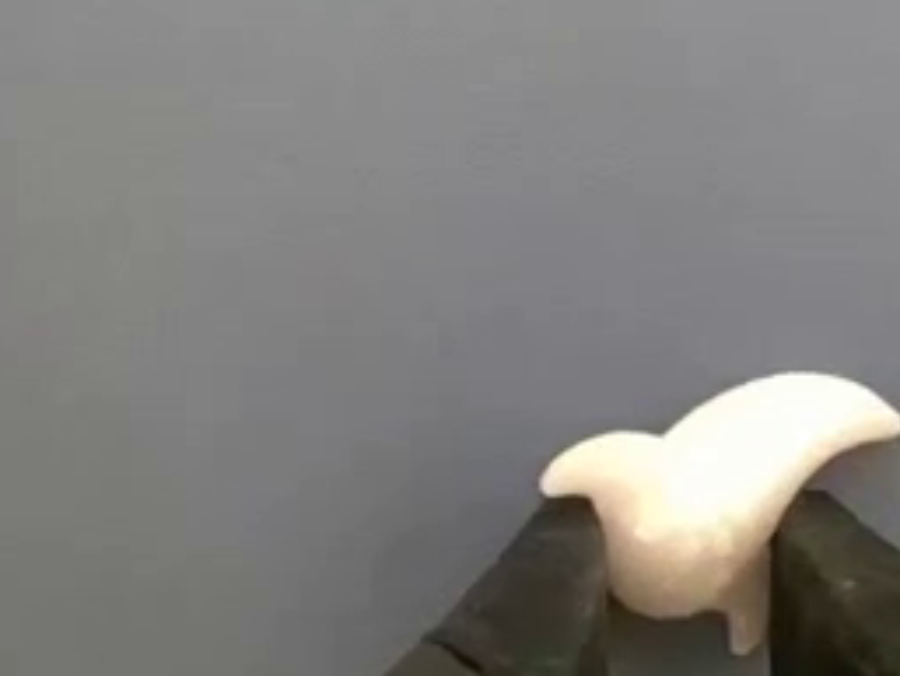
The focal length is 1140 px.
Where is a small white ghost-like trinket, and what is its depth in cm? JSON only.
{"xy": [723, 488], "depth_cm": 9.7}
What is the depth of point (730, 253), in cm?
10.3
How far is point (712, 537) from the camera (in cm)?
9.6
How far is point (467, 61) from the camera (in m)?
0.102
